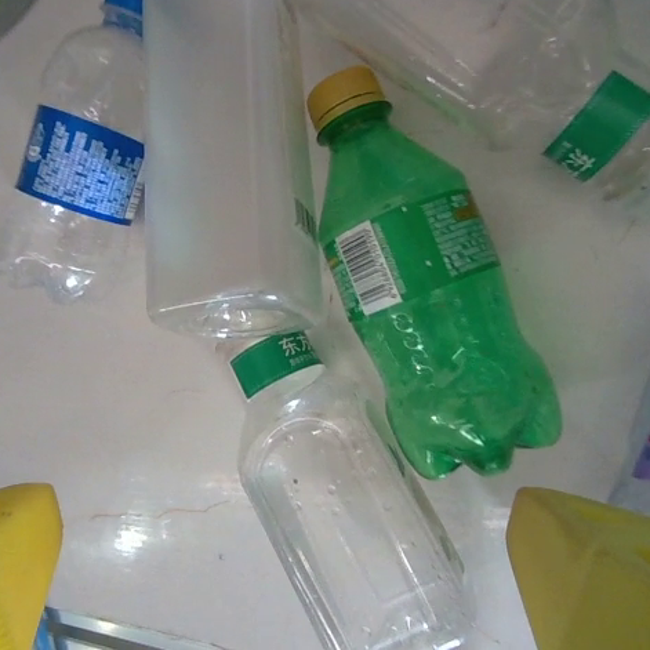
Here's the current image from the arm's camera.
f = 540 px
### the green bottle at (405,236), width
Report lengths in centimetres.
5.7

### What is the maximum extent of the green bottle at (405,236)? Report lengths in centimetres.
15.9

